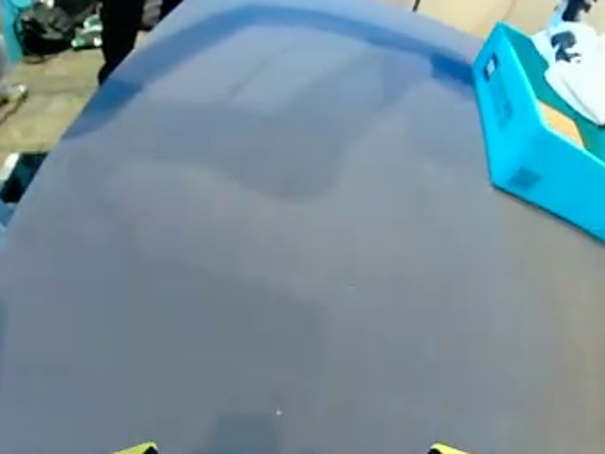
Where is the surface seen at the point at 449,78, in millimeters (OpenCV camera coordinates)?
(288, -312, 673)

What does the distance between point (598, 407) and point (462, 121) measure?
0.51 meters

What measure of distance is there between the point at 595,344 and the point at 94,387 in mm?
657

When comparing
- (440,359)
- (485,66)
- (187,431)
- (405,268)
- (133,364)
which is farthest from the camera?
(485,66)

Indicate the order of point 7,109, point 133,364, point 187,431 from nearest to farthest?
point 187,431
point 133,364
point 7,109

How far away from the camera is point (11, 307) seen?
33.3 cm

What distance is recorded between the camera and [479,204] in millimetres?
498

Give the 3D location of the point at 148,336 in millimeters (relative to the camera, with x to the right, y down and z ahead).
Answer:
(-156, 104, 342)

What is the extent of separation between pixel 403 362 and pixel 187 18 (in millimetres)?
759

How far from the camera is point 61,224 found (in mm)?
397

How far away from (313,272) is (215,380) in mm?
155

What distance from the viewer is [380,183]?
0.49 meters

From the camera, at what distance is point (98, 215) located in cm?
40.9

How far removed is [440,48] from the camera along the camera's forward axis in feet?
2.45

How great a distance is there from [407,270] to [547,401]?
9.88 inches

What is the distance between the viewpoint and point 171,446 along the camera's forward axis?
11.33 inches

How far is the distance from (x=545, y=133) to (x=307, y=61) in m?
0.40

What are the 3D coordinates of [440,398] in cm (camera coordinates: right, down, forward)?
(15.0, 17.4, 34.6)

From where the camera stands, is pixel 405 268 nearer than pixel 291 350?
No

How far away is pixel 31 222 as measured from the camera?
1.292 ft

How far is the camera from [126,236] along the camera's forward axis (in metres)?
0.40

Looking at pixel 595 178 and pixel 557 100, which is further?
pixel 557 100

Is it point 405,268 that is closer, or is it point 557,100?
point 405,268
